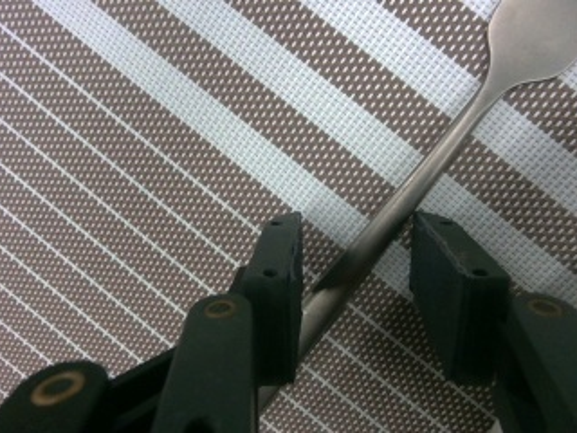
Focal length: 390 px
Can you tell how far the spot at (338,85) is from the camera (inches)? 4.3 inches.
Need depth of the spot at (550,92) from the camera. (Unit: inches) 3.7 inches, roughly.
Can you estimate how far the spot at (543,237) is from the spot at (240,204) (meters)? I get 0.089 meters.
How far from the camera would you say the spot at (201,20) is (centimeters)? Roughly 11.9 centimeters from the viewpoint.
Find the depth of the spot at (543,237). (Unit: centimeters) Roughly 10.2 centimeters.
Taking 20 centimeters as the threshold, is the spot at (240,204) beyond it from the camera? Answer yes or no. no
